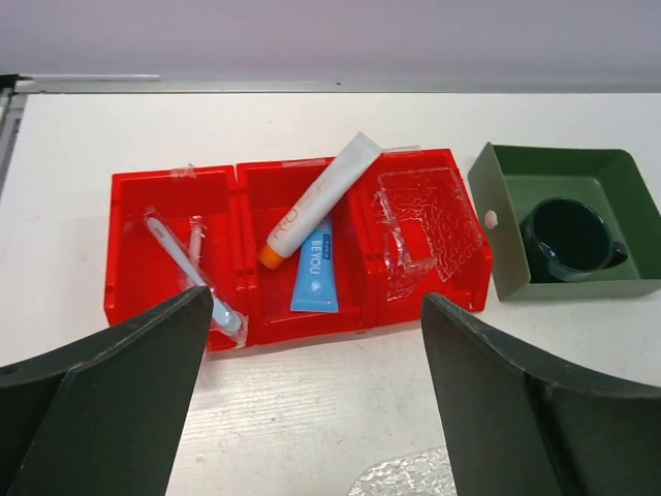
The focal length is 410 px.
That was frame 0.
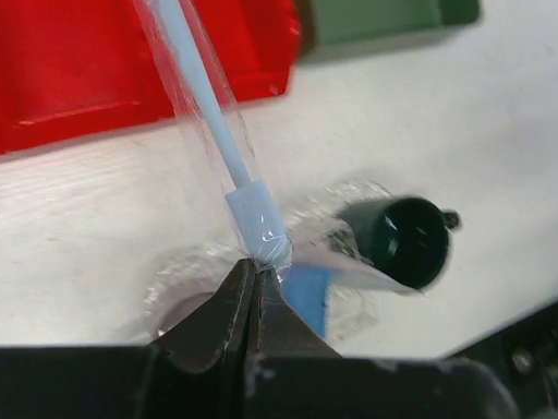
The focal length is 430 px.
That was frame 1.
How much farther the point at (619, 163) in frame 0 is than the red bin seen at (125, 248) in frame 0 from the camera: 14 centimetres.
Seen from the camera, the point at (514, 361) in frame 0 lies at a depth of 8 centimetres.
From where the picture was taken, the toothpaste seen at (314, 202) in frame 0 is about 42 centimetres away.
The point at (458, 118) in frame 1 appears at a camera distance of 51 centimetres.
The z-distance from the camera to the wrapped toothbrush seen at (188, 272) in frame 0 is 40 centimetres.
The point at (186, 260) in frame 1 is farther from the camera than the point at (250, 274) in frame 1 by 28 centimetres.
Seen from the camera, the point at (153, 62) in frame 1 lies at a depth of 32 centimetres.
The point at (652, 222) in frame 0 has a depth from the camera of 48 centimetres.
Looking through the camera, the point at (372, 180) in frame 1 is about 47 centimetres away.
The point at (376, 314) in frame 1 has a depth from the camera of 48 centimetres.
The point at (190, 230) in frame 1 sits 41 centimetres from the camera.
